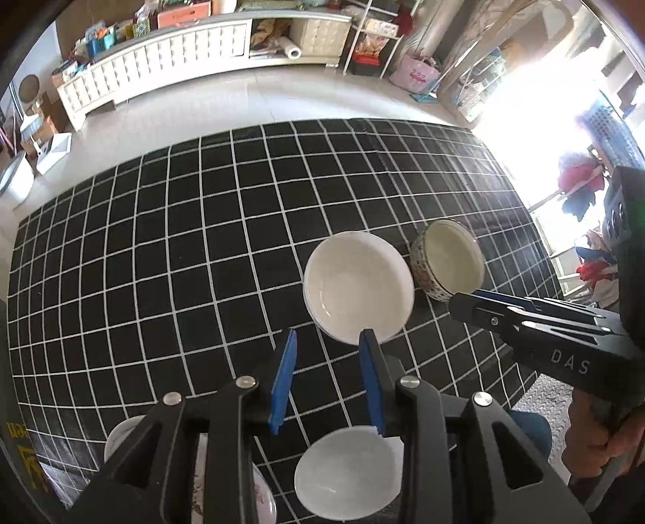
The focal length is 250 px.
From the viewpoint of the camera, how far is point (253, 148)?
32.4cm

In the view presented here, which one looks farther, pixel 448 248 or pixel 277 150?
pixel 277 150

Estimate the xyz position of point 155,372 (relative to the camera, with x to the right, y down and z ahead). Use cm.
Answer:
(-18.5, 11.0, 20.3)

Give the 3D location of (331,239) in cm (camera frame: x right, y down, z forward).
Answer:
(0.6, -2.9, 23.6)

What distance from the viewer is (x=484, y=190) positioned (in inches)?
16.70

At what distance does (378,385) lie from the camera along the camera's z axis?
0.259 feet

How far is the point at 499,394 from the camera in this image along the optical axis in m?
0.28

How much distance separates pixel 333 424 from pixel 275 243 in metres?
0.21

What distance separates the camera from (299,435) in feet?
0.71

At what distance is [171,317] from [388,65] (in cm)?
185.1

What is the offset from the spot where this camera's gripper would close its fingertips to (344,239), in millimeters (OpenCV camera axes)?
(18, -65, 112)

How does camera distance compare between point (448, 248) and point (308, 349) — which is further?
point (448, 248)

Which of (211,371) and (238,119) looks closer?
(211,371)

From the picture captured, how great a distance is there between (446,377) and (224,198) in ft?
1.21

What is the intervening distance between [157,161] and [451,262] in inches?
17.71

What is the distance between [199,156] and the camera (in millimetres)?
300

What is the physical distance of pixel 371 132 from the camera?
39.2 centimetres

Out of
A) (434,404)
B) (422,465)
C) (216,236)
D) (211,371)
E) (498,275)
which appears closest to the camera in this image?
(422,465)

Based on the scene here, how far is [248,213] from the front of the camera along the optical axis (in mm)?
288

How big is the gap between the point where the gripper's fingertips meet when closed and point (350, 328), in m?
0.12

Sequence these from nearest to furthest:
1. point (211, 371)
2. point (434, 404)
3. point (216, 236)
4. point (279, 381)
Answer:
point (434, 404), point (279, 381), point (211, 371), point (216, 236)

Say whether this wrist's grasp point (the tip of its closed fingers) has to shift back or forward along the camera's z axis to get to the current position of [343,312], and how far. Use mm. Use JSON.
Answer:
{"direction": "forward", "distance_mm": 128}

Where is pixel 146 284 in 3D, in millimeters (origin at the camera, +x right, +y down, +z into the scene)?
(-209, 16, 231)

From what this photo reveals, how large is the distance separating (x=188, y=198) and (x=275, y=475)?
0.35 meters

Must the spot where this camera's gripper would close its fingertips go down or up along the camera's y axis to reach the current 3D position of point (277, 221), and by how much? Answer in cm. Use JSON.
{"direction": "up", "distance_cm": 9.4}

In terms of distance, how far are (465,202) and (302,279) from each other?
1.086 feet

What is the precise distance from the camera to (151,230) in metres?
0.25
